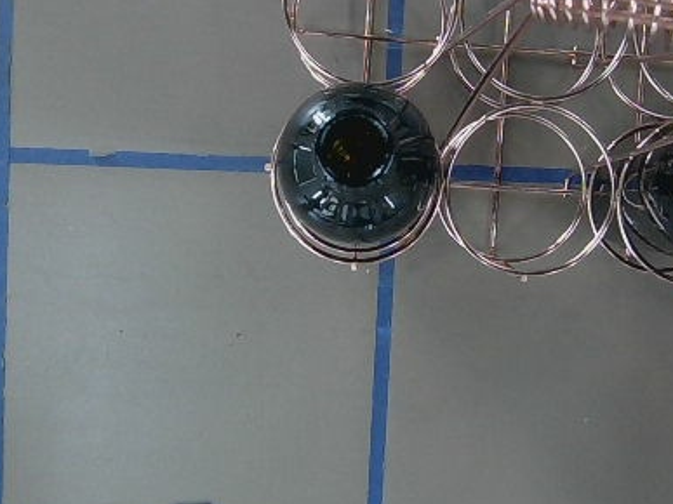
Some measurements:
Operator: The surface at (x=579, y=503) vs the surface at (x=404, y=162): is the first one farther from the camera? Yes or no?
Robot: Yes
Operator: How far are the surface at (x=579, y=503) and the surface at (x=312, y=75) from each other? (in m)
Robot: Straight line: 0.330 metres.
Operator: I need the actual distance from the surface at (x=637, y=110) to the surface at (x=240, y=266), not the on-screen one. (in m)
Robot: approx 0.271 metres
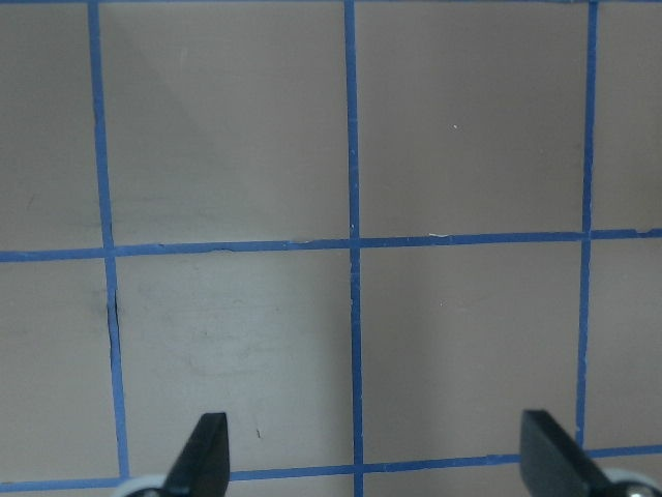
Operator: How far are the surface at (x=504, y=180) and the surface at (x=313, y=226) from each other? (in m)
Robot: Straight line: 0.199 metres.
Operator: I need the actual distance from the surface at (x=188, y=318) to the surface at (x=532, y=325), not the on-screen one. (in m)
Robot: approx 0.354 metres
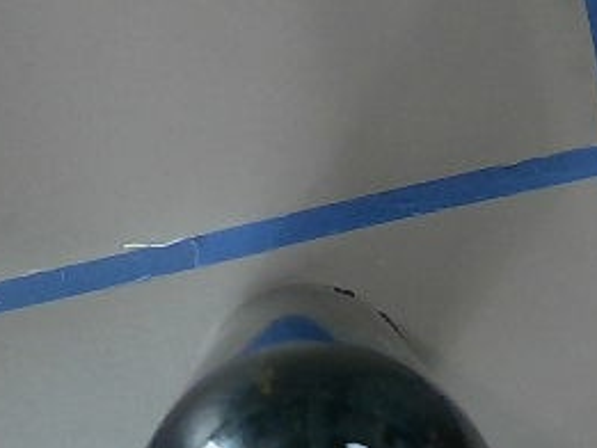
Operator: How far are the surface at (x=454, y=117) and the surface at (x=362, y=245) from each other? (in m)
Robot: Straight line: 0.051 metres.
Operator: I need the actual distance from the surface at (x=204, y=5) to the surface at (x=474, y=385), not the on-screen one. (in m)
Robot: approx 0.151 metres
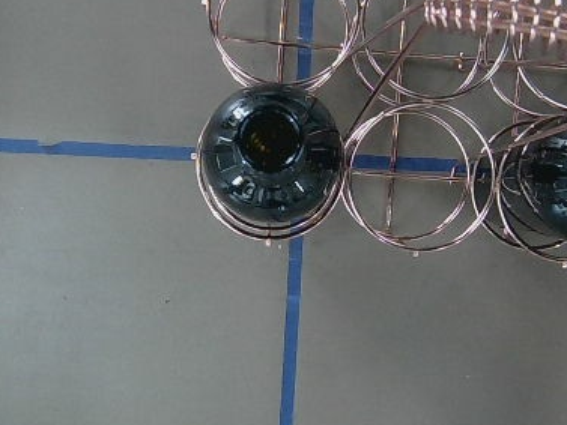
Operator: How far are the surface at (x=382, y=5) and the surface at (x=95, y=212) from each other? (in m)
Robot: Straight line: 0.259 metres.
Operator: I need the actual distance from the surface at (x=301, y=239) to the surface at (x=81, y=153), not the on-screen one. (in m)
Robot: approx 0.172 metres
